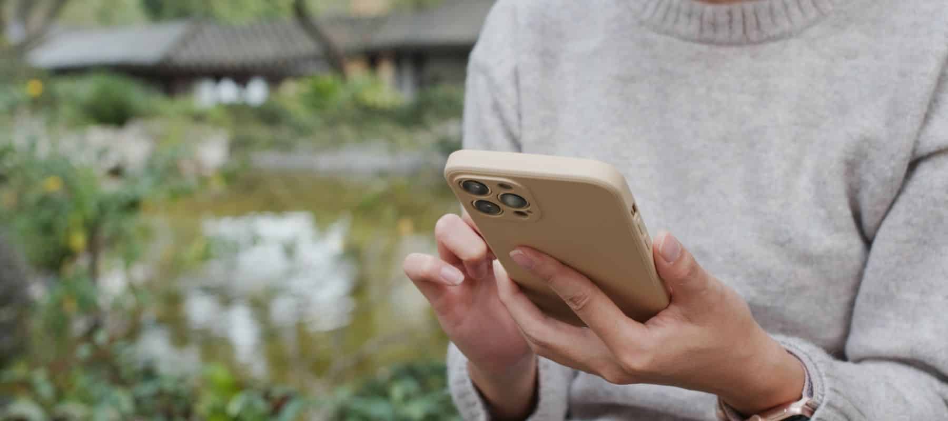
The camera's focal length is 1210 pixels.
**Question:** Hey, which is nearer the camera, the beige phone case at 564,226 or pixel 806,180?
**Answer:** That would be the beige phone case at 564,226.

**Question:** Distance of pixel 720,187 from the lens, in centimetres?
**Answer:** The depth is 60.4 cm.

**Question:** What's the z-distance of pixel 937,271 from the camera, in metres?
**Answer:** About 0.567 m.

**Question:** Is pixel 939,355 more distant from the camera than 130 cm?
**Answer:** no

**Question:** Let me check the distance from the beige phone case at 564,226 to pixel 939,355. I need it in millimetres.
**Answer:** approx 196 mm

